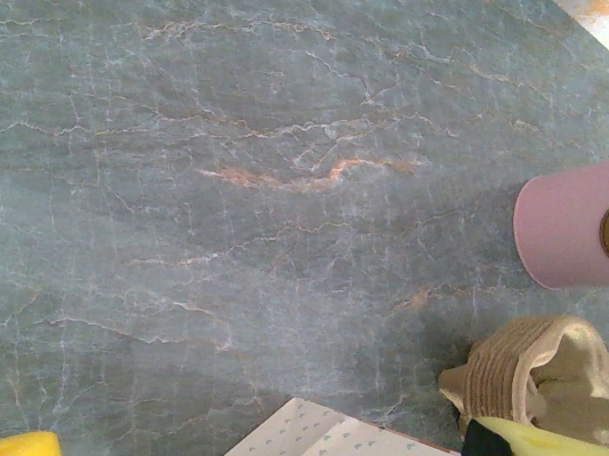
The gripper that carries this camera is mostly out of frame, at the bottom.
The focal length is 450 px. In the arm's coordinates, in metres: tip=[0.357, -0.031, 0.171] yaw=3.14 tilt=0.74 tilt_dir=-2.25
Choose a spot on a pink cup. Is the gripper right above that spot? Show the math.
Pink cup: pixel (561, 208)
Spot straight below the gripper: (112, 372)
Offset right in the picture ≈ 0.337 m
Offset up in the picture ≈ 0.112 m
Picture right, in the arm's axes = (cos(yaw), sin(yaw)) = (cos(3.14), sin(3.14)) = (-1.000, 0.002)
Picture up, in the arm's axes = (-sin(yaw), cos(yaw)) = (-0.002, -1.000)
Move = offset right × picture right + offset up × picture up = 0.337 × (-1.000, 0.002) + 0.112 × (-0.002, -1.000) = (-0.337, -0.111) m
Goal = tip + move = (0.357, -0.031) + (-0.337, -0.111) = (0.020, -0.142) m
Length of the move = √((-0.337)² + (-0.111)²) = 0.355 m
Lined up (within 0.02 m)? 0.355 ≥ 0.02, so no
